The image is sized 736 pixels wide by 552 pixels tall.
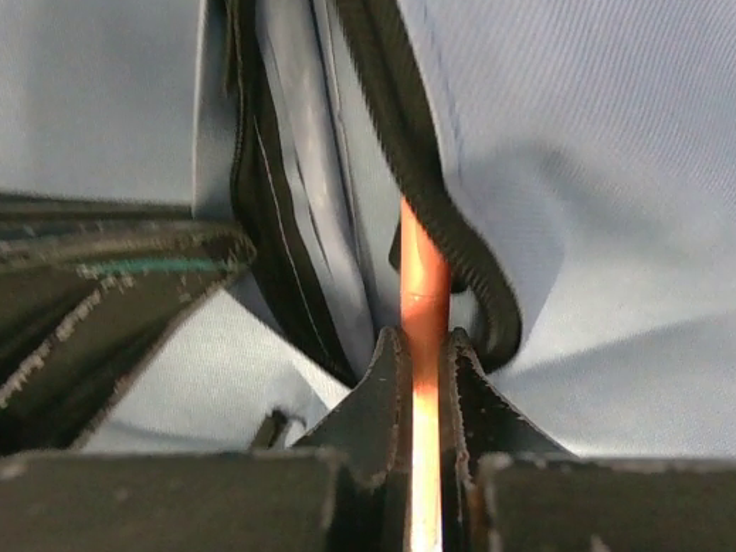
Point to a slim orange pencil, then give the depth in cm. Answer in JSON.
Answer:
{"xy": [421, 261], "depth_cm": 13.3}

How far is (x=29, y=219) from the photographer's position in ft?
0.459

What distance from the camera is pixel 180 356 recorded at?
0.217m

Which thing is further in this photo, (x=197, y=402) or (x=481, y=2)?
(x=197, y=402)

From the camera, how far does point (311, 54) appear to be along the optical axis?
0.512ft

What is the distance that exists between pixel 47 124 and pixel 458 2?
143 millimetres

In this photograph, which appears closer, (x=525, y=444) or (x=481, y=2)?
(x=525, y=444)

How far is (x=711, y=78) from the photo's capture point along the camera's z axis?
0.117 m

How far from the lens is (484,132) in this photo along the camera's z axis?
12.9 centimetres

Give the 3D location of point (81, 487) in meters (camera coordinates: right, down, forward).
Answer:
(-0.015, 0.012, 0.035)

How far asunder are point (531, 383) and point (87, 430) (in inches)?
4.57

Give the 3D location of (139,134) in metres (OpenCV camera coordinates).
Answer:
(-0.067, -0.042, 0.190)

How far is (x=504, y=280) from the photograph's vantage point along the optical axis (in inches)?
5.78

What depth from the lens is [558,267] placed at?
153 mm

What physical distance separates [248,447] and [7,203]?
0.114m

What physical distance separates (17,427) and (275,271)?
0.073 m

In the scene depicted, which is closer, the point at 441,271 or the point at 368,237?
the point at 441,271

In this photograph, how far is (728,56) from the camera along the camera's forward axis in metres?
0.114
